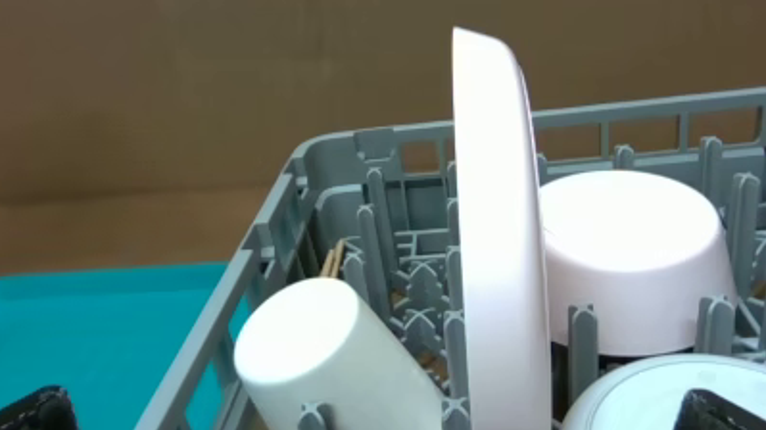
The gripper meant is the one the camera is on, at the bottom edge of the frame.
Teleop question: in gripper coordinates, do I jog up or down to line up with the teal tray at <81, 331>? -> down
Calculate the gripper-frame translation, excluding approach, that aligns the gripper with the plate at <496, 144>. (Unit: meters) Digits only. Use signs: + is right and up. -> +0.034, +0.012
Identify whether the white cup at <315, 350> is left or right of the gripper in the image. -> left
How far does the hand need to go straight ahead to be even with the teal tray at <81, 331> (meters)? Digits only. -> 0.305
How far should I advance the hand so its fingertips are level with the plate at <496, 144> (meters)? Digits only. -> 0.091
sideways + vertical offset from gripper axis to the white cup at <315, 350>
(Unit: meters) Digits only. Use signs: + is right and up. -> -0.022, -0.081
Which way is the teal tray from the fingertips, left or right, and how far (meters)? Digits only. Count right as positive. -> -0.219
